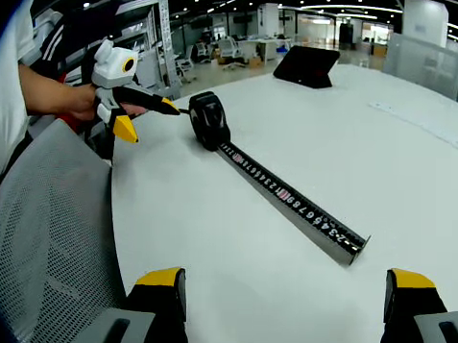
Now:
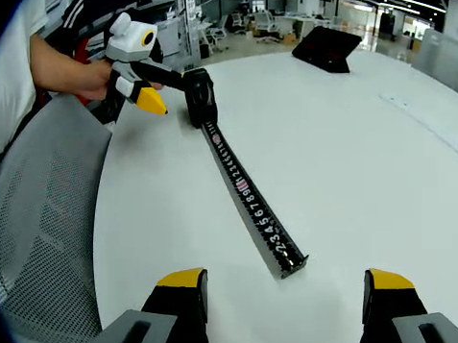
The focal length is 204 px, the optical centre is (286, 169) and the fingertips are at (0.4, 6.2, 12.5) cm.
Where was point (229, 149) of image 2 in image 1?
[256, 165]
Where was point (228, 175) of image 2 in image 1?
[265, 188]
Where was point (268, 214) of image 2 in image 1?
[319, 214]
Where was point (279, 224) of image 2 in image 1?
[333, 220]
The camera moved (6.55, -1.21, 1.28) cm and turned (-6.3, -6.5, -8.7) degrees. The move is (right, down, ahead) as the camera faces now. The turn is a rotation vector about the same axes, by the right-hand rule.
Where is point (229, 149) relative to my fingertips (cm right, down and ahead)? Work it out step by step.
In image 1: (256, 165)
Lens distortion: small
Corrected for the turn = (256, 165) rotated by (6.3, 6.5, 8.7) degrees = (282, 140)
Disparity in x = 282 − 229 = 53 px
Pixels from centre = 282 − 286 = -4 px
Depth = (focal length × move right − pixels from centre × move ahead) ÷ disparity = (204 × 6.55 − (-4) × 1.28) ÷ 53 = (1336.2 − (-5.12)) ÷ 53 = 1341.32 ÷ 53 = 25.3 cm
Right of the camera ≈ -7.4 cm
Down from the camera ≈ -2.6 cm
From the fingertips = (right, down, depth) − fingertips = (-7.4, -2.6, 25.3) − (0.4, 6.2, 12.5) = (-7.8, -8.8, 12.8) cm
Between the fingers? no
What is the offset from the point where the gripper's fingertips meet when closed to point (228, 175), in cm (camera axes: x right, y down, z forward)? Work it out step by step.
In image 1: (265, 188)
Lens distortion: small
Corrected for the turn = (265, 188) rotated by (6.3, 6.5, 8.7) degrees = (287, 164)
Disparity in x = 287 − 228 = 59 px
Pixels from centre = 287 − 286 = 1 px
Depth = (focal length × move right − pixels from centre × move ahead) ÷ disparity = (204 × 6.55 − 1 × 1.28) ÷ 59 = (1336.2 − 1.28) ÷ 59 = 1334.92 ÷ 59 = 22.6 cm
Right of the camera ≈ -6.7 cm
Down from the camera ≈ 0.6 cm
From the fingertips = (right, down, depth) − fingertips = (-6.7, 0.6, 22.6) − (0.4, 6.2, 12.5) = (-7.1, -5.6, 10.1) cm
Between the fingers? no
